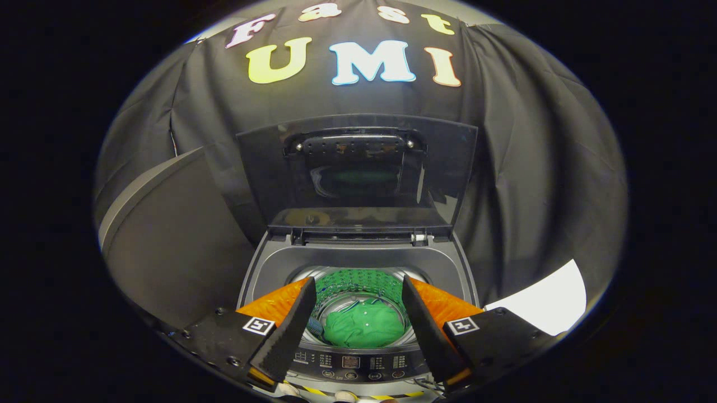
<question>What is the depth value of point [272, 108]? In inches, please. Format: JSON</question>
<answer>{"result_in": 24.0}</answer>
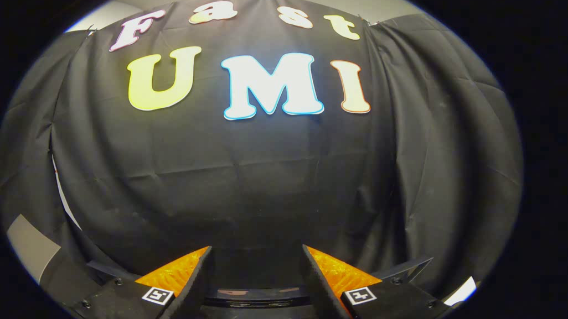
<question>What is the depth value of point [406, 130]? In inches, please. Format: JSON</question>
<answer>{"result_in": 25.4}</answer>
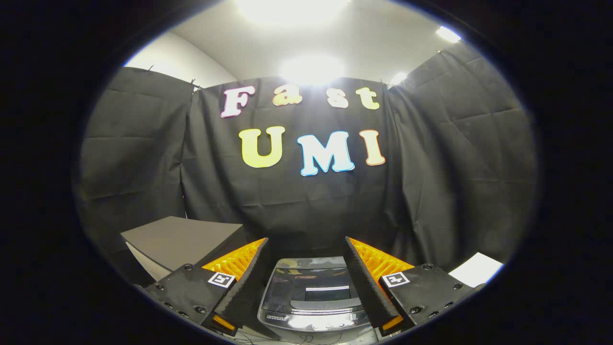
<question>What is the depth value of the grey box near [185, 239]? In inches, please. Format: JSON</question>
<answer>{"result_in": 10.7}</answer>
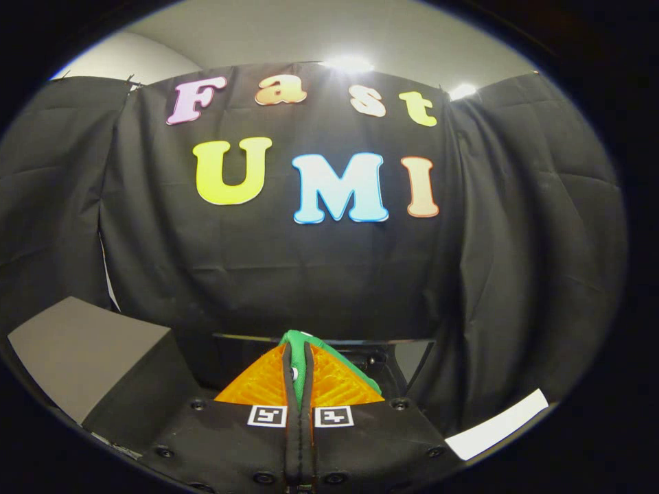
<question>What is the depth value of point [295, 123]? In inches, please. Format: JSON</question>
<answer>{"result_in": 32.3}</answer>
